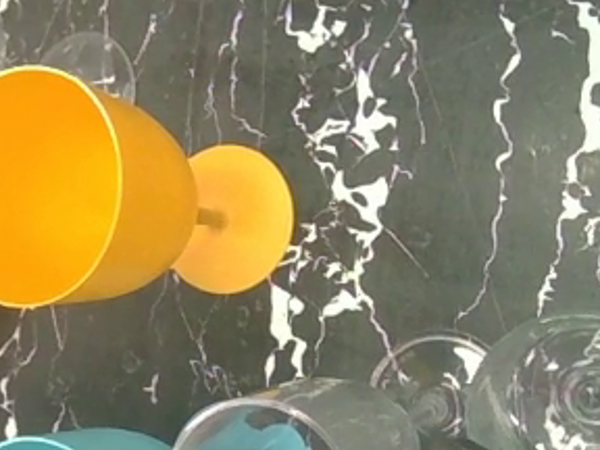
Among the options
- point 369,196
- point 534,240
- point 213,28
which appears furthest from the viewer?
point 213,28

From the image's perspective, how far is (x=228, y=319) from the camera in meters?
0.46

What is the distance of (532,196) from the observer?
1.348ft

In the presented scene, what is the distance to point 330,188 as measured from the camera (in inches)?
17.51

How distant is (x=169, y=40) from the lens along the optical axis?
1.581ft

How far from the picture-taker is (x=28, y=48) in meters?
0.52

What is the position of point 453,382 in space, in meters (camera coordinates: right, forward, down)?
(0.068, 0.416, 0.072)

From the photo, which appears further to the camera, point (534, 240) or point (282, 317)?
point (282, 317)

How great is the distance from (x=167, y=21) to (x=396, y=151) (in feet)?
0.47

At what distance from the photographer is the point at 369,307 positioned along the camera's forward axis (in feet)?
1.42

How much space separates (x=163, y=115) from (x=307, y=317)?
13.3 centimetres

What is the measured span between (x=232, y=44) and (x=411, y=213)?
127mm

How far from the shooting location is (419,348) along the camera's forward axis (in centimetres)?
42.3

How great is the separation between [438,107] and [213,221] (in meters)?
0.12

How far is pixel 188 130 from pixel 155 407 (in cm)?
14.7

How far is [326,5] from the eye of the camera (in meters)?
0.45

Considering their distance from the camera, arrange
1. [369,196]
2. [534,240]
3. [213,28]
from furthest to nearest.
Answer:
[213,28] > [369,196] > [534,240]

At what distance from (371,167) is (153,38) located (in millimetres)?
140

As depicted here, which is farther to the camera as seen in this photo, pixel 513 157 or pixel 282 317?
pixel 282 317

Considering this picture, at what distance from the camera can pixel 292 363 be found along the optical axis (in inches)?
17.54

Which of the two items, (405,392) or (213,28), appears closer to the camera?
(405,392)

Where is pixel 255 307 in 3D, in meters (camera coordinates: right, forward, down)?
(-0.023, 0.454, 0.042)

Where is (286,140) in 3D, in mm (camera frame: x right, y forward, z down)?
(-8, 454, -40)
